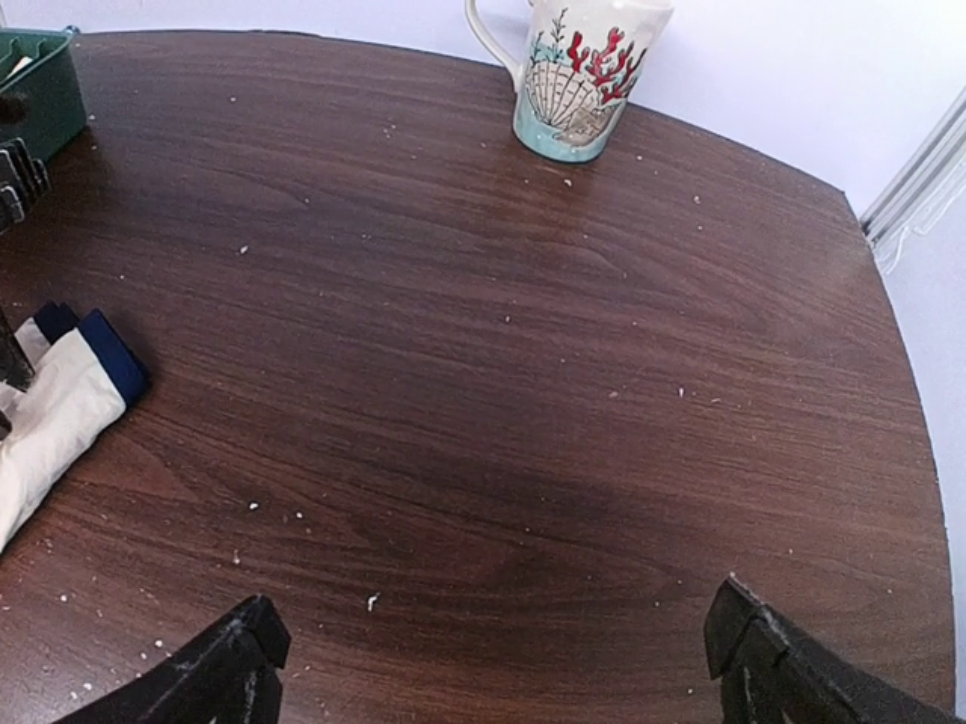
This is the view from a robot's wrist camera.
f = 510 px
Query: How far in front of the end effector tip, along its axis, is the cloth at x=92, y=377? I need it in inches. Round it. Return JSON.
Result: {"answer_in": 4}
Query: how much do we translate the arm in the plane normal to the approach direction to target the mug
I need it in inches. Round it. Return JSON. Count right and up as positive.
Result: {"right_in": 2, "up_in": 6}
Query: Looking down the gripper's axis, how far ahead of the tips is the mug? I need it in inches. Round it. Return JSON.
Result: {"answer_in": 11}
Query: L/R offset to the cloth at x=92, y=377 from the tips? I need it in inches. Round it. Return JSON. Count right as positive.
Result: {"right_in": -8}
